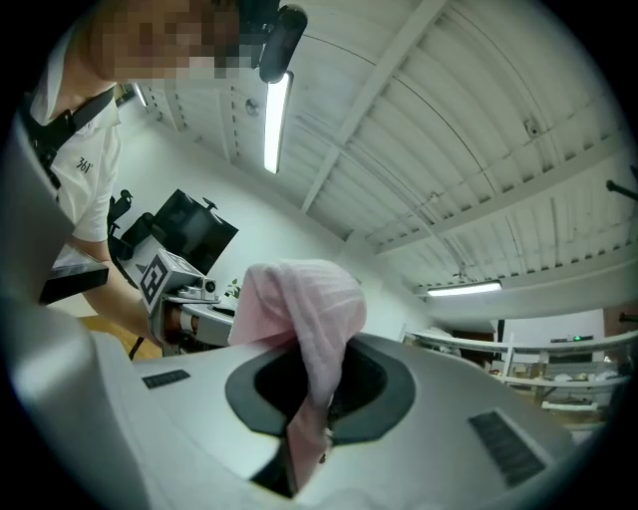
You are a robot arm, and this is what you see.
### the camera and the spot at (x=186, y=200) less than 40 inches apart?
no

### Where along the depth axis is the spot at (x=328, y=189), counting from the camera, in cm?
211 centimeters, roughly.

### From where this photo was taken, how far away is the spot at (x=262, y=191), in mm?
2391 millimeters or so.

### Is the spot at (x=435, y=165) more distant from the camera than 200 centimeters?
no

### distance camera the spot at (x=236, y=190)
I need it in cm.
223 centimeters, roughly.

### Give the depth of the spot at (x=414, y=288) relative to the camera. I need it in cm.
Roughly 312 centimeters from the viewpoint.

